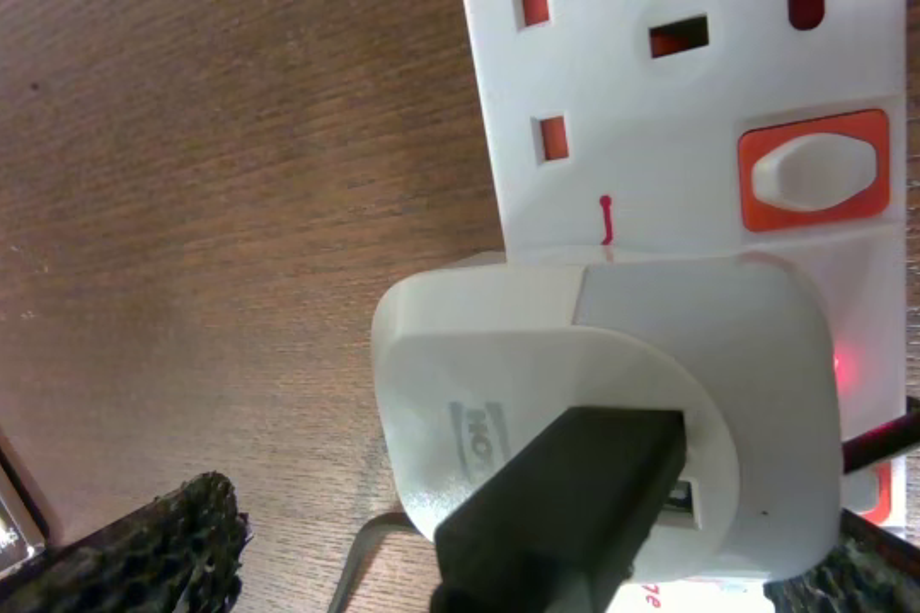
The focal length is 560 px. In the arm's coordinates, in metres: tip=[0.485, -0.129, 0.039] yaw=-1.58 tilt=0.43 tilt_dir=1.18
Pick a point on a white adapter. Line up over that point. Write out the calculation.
White adapter: pixel (508, 343)
Where the gripper would land: (582, 397)
Offset right in the image ≈ 0.006 m (as if seen from straight overhead; perspective puts the point's pixel left of the landing spot)
Offset up in the image ≈ 0.035 m
Image right, in the arm's axes = (cos(yaw), sin(yaw)) = (cos(-1.58), sin(-1.58)) = (-0.009, -1.000)
Image up, in the arm's axes = (-sin(yaw), cos(yaw)) = (1.000, -0.009)
Move = offset right × image right + offset up × image up = 0.006 × (-0.009, -1.000) + 0.035 × (1.000, -0.009) = (0.035, -0.006) m
New position = tip + move = (0.485, -0.129) + (0.035, -0.006) = (0.520, -0.135) m
Length of the move = √(0.035² + (-0.006)²) = 0.036 m
Lined up before moving (within 0.02 m)? 0.036 ≥ 0.02, so no
